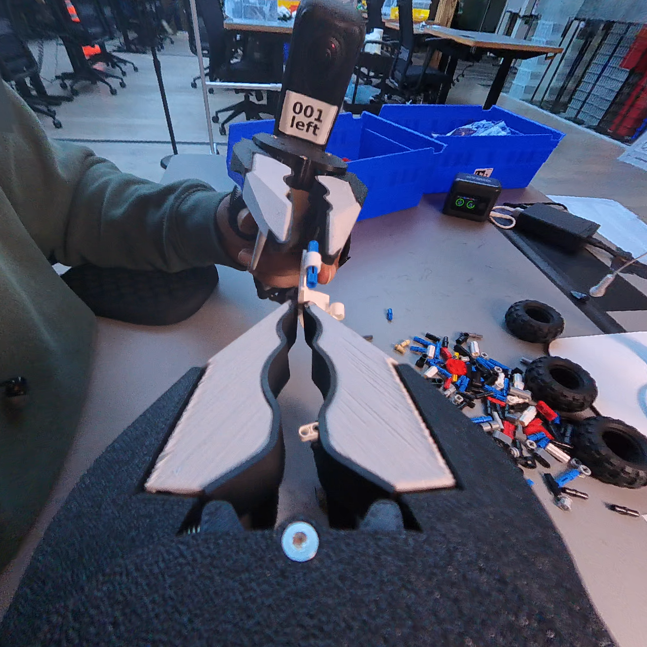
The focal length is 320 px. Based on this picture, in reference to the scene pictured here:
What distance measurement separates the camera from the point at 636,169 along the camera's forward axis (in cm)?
323.2

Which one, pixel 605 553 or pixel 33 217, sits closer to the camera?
pixel 605 553

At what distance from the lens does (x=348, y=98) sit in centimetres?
235.0

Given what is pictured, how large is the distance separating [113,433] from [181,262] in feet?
0.62

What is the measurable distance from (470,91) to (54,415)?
20.095ft

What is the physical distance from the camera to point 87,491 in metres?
0.06

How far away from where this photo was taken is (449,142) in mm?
572

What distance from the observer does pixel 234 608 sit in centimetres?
4.2

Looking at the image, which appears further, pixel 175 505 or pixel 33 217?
pixel 33 217

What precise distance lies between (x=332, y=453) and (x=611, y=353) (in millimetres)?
432

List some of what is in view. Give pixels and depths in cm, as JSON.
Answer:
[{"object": "short blue peg", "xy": [312, 277], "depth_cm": 14.5}, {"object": "smooth grey tabletop", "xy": [438, 260], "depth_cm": 47.9}]

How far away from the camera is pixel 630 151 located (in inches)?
13.20

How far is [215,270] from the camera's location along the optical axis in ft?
1.30

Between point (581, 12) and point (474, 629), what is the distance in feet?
21.33

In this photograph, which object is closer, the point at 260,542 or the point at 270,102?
the point at 260,542

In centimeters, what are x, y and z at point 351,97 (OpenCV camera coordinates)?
(18.4, -157.2, 232.5)

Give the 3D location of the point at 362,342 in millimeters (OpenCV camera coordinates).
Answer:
(13, 7, 108)

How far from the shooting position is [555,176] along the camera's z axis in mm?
2913
